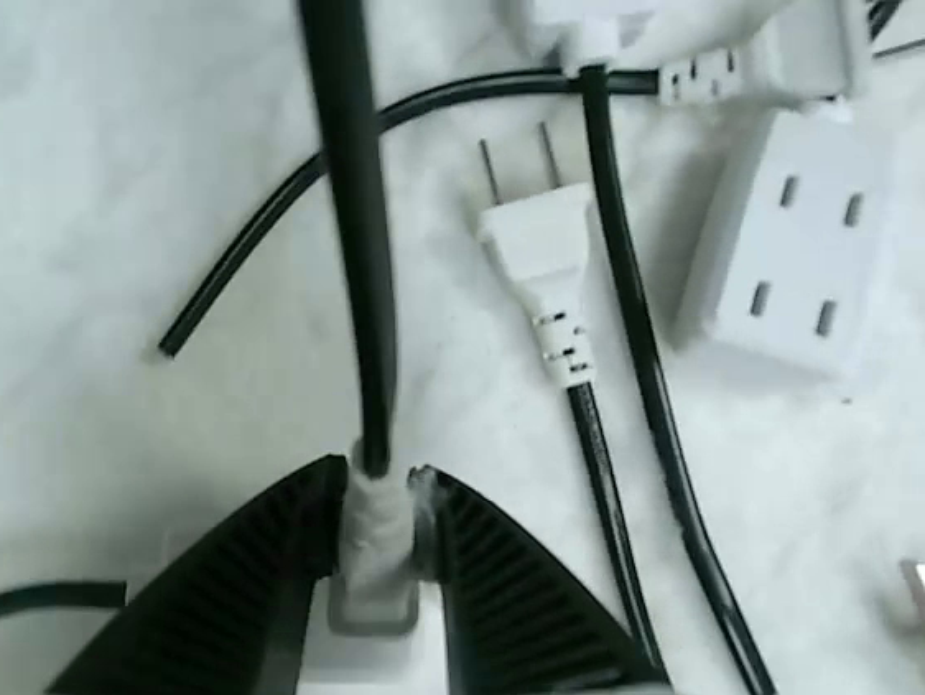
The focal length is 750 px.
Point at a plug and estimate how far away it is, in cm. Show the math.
Location: (784, 270)
Edge pixels: (760, 361), (830, 117)
Size in the image = sqrt((830 - 760)^2 + (361 - 117)^2) = 254 px
Physical size ≈ 4.7 cm
Distance from the camera = focal length * physical size / size in the image = 750 * 4.7 / 254 = 13.9 cm
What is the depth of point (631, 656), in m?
0.09
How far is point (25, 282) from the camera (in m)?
0.16
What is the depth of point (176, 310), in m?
0.16
